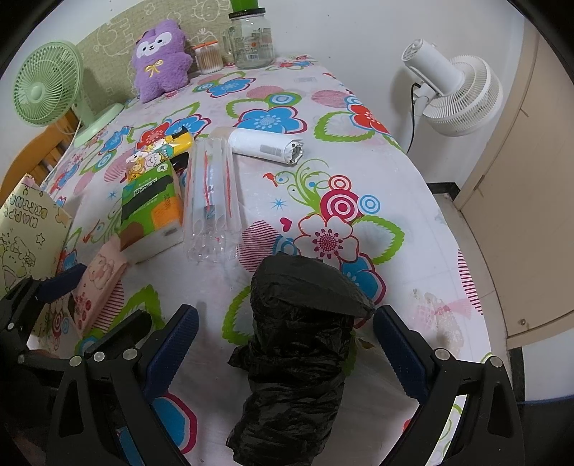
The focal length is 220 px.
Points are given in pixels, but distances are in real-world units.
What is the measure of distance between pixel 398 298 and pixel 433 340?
0.116ft

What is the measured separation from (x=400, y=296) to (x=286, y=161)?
0.408 feet

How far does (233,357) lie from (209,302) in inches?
1.46

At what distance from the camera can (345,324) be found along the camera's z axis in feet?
0.286

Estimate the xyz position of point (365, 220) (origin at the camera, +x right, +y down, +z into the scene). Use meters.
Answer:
(0.054, -0.017, 0.141)

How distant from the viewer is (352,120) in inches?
8.04

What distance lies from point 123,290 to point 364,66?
0.720m

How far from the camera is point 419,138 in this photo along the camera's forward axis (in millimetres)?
707

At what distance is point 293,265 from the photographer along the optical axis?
94mm

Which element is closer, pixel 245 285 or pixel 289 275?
pixel 289 275

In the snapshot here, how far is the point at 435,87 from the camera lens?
1.145 feet

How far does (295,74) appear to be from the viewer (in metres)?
0.296

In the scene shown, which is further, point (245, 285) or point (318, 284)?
point (245, 285)

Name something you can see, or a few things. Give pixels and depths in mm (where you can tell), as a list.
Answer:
- clear straw pack [212, 200]
- white fan [452, 89]
- white roll [267, 144]: 162 mm

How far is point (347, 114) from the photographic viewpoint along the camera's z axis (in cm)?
21.1

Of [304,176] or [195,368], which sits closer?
[195,368]

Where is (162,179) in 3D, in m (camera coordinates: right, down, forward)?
(-0.093, -0.050, 0.144)

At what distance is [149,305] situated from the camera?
12.4 cm
